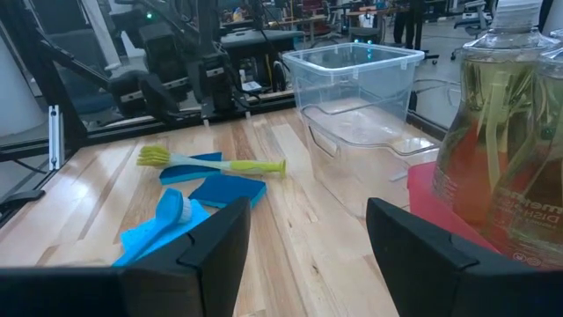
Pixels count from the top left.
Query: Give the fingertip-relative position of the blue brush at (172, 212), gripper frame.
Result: 147 mm to the left, 132 mm down, 213 mm forward.
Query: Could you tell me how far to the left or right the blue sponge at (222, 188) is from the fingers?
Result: 100 mm to the left.
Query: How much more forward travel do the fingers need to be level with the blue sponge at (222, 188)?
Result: 289 mm.
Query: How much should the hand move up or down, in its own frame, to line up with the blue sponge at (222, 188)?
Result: 136 mm down.
